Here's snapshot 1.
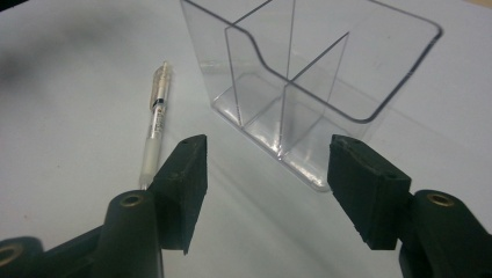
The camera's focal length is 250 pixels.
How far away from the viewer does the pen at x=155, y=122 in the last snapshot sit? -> 22 cm
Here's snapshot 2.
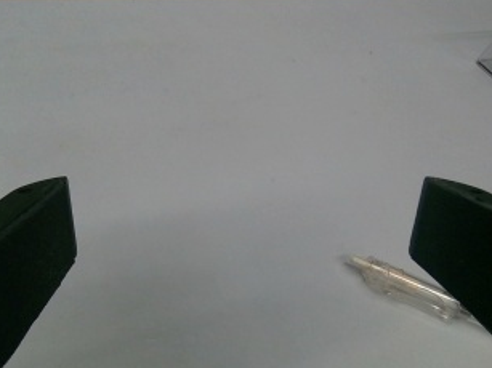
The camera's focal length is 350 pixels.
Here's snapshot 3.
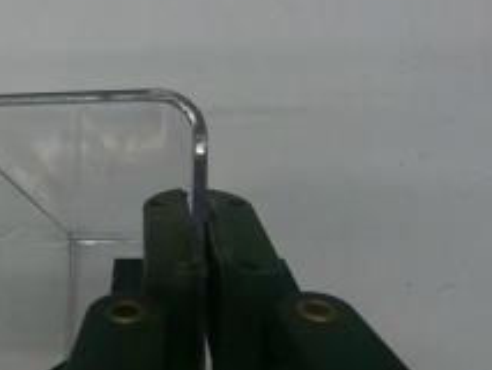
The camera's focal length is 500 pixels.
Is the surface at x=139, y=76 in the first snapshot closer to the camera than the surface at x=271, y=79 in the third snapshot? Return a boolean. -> false
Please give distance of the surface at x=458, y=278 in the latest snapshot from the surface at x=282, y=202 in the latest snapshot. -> 6 cm
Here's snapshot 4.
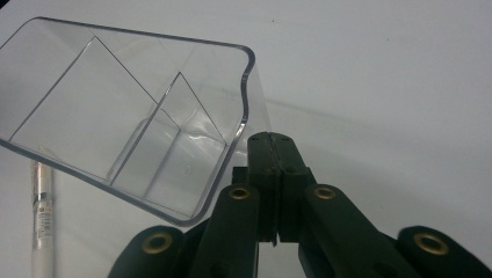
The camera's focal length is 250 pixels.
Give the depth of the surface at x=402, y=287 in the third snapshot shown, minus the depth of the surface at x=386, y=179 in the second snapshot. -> -7 cm
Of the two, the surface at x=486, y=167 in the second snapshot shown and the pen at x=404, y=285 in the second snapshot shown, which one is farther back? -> the surface at x=486, y=167 in the second snapshot shown
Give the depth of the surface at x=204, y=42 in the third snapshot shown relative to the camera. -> 20 cm
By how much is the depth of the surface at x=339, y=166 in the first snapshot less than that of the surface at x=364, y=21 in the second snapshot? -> 29 cm
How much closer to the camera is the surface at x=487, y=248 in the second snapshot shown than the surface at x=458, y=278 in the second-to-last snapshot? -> 10 cm
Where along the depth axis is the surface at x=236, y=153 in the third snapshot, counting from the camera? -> 19 cm
